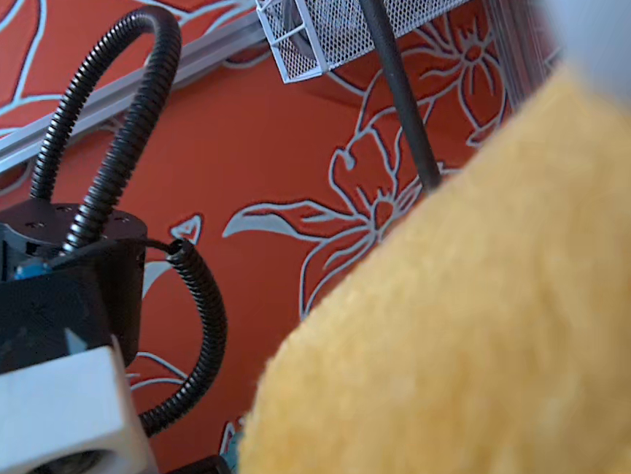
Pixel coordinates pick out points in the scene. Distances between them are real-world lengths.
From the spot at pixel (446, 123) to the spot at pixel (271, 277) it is 31 centimeters.
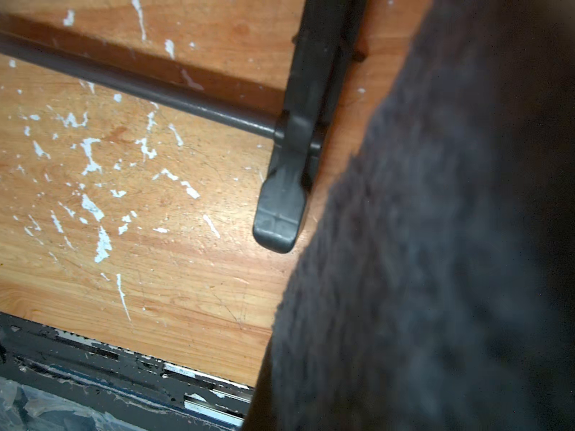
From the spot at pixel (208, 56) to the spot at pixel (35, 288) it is 30 centimeters.
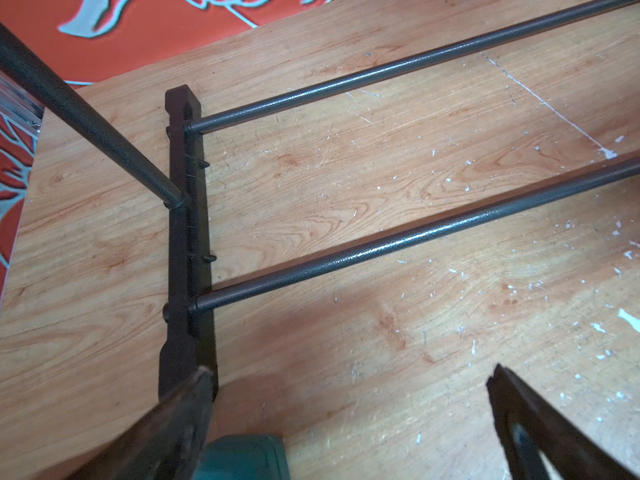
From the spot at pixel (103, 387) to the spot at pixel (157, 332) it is 5 centimeters.
